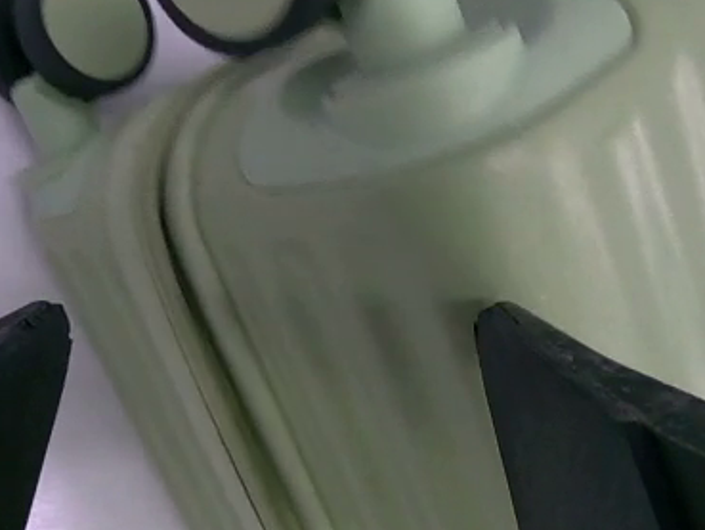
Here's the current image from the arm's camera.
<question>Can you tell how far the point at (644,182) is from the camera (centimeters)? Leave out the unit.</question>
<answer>15.7</answer>
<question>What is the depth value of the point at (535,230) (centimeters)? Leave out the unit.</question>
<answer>14.3</answer>
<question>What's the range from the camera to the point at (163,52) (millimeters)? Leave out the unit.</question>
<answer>336</answer>
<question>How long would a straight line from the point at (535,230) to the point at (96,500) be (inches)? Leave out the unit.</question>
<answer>10.2</answer>
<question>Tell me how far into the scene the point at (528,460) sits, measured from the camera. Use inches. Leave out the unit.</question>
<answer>4.9</answer>
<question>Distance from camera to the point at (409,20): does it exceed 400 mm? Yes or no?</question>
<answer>no</answer>
